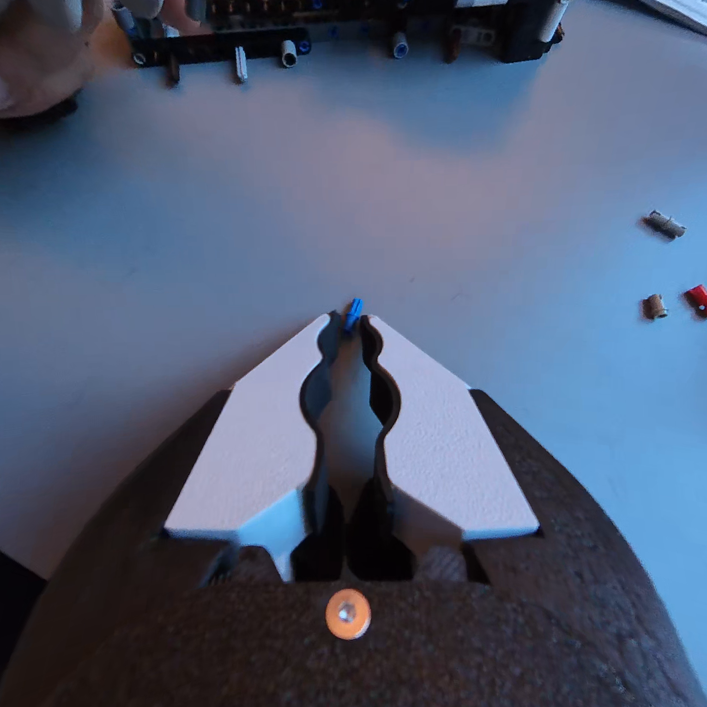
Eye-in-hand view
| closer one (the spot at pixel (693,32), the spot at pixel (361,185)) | The spot at pixel (361,185). |
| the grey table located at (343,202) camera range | 0.171 meters. |
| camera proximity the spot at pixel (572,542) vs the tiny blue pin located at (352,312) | The spot at pixel (572,542). |
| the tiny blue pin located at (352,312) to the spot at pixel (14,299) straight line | 0.139 meters. |
